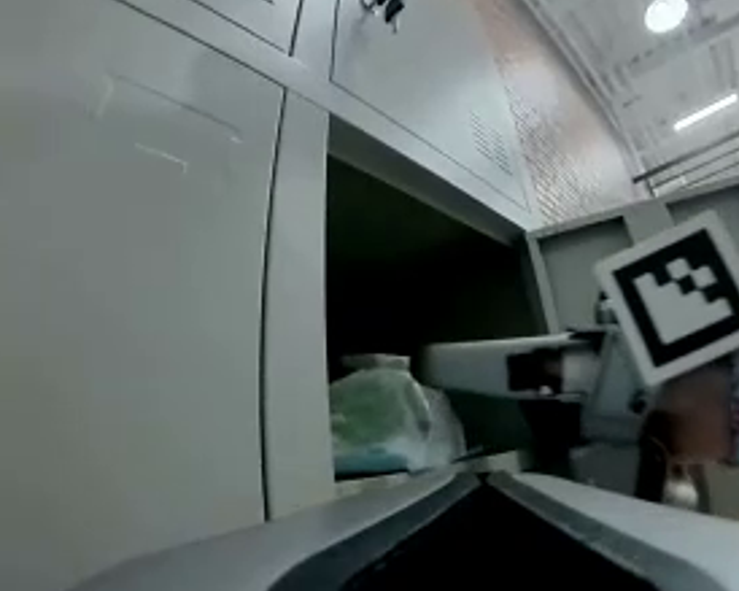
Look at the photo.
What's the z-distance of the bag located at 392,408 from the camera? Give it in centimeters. 29.8 centimeters.
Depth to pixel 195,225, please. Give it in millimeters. 169 millimeters.
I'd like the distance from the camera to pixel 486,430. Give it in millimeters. 399 millimeters.
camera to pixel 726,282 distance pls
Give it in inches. 5.4 inches.
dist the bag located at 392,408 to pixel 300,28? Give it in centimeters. 27.7 centimeters.
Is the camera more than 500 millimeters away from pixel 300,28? No.
